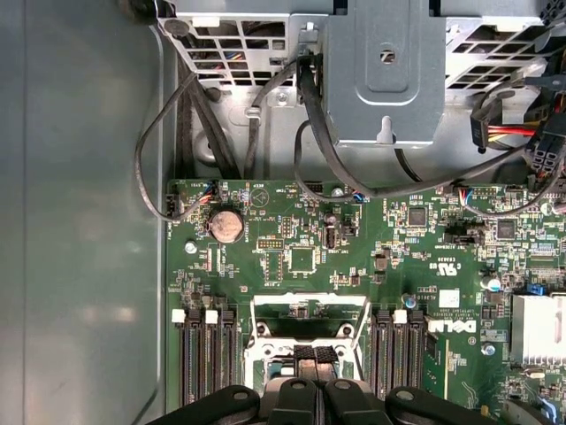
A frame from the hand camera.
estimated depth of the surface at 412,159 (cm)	23.5
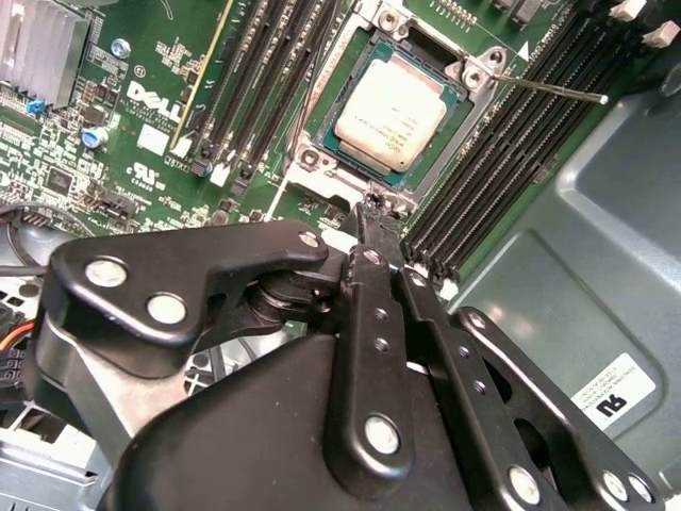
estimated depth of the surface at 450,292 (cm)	23.1
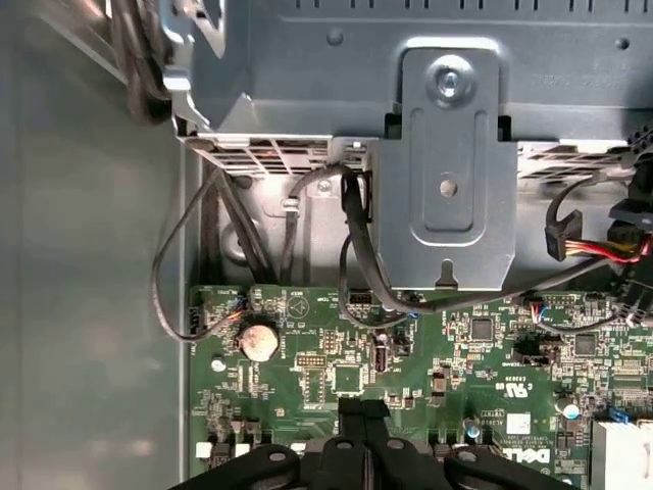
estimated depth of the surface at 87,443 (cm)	13.5
